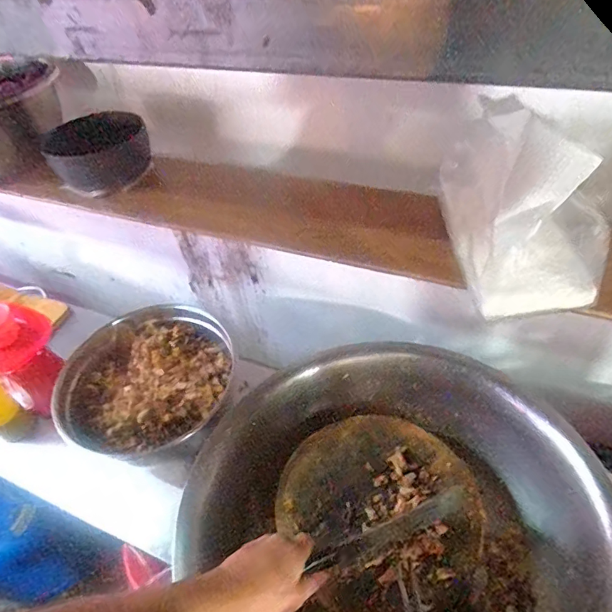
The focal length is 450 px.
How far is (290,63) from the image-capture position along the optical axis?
0.751 ft

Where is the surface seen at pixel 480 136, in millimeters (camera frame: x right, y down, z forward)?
(180, -174, 472)

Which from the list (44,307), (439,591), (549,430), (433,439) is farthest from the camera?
(44,307)

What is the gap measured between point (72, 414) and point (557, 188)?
81.6 cm

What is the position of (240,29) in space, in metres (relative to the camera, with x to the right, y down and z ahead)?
(-0.033, -0.137, 0.228)

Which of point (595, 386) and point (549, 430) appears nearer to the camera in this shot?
point (549, 430)

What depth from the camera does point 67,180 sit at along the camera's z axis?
25.38 inches

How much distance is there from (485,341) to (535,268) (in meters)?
0.482

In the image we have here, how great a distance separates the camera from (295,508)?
2.181 ft

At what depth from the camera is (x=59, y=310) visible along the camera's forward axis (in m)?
1.121

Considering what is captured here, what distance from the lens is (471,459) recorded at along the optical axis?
73.8cm

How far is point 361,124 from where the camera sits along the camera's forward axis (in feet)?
2.210

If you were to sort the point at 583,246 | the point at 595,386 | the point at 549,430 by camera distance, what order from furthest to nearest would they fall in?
the point at 595,386 → the point at 549,430 → the point at 583,246

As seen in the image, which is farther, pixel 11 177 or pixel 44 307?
pixel 44 307

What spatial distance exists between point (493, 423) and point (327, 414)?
265 mm

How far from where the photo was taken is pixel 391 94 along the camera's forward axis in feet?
2.068

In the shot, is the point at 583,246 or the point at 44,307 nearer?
the point at 583,246

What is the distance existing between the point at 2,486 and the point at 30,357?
0.515 meters

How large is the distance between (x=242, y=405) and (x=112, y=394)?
25.1cm

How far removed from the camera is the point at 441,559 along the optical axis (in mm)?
593

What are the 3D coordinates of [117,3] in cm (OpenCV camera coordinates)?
(-10.2, -16.4, 24.8)

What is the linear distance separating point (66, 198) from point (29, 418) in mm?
530

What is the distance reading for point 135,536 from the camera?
982 millimetres
